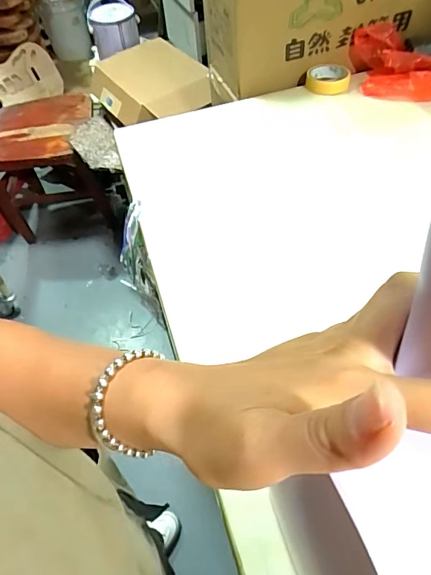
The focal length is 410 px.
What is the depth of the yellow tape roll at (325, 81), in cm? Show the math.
Endpoints: (305, 79), (350, 79)
Physical size ≈ 9.4 cm
Size in pixels = 350 − 305 = 45 px
Distance from the camera = focal length × physical size ÷ size in pixels = 410 × 9.4 ÷ 45 = 85.6 cm
